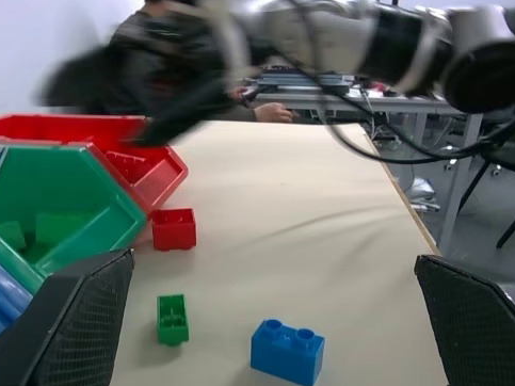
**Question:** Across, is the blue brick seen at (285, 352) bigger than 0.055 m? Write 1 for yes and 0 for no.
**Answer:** 0

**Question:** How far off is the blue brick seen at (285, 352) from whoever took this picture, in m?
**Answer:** 0.201

